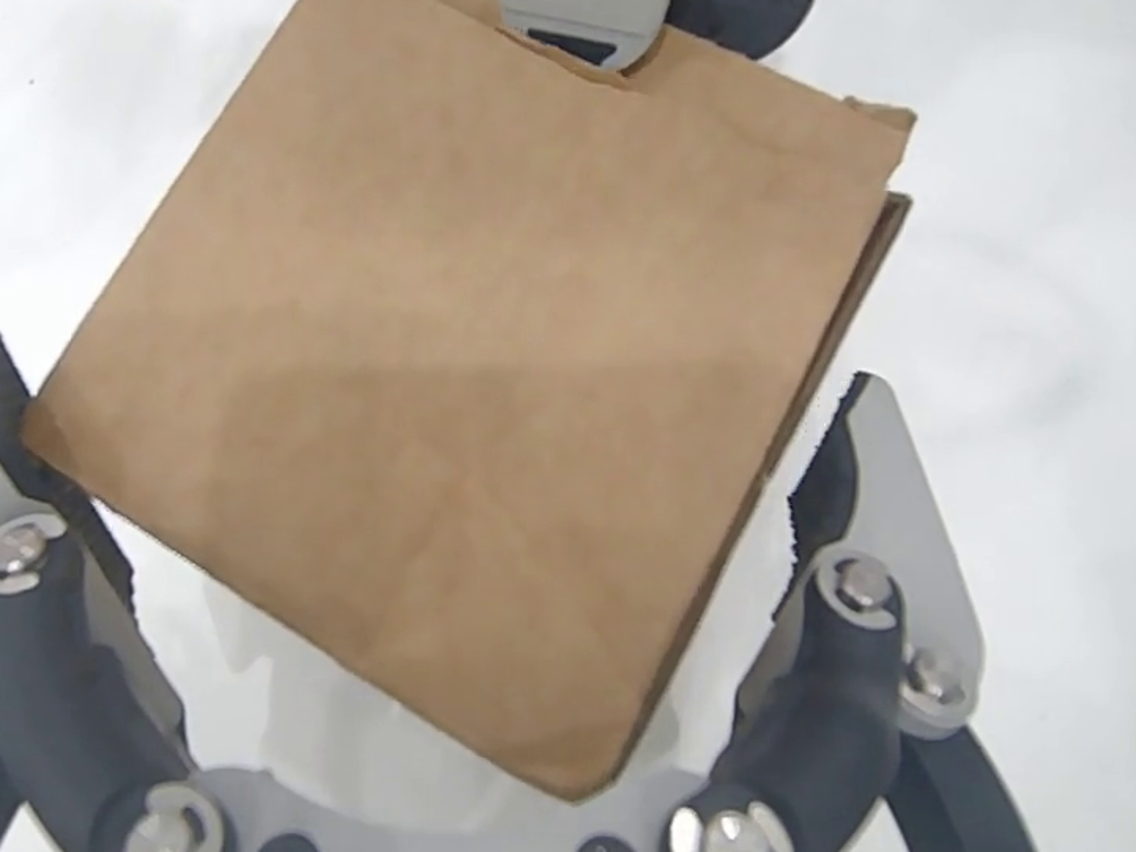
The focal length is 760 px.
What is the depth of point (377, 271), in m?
0.089
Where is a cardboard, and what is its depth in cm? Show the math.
Pixel: (464, 348)
Opposite edges: (197, 151), (766, 476)
Apparent size = sqrt((766 - 197)**2 + (476 - 151)**2) = 655 px
Real size ~ 7.8 cm
Depth = focal length * real size / apparent size = 760 * 7.8 / 655 = 9.1 cm
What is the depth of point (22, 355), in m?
0.186
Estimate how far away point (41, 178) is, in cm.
20.2
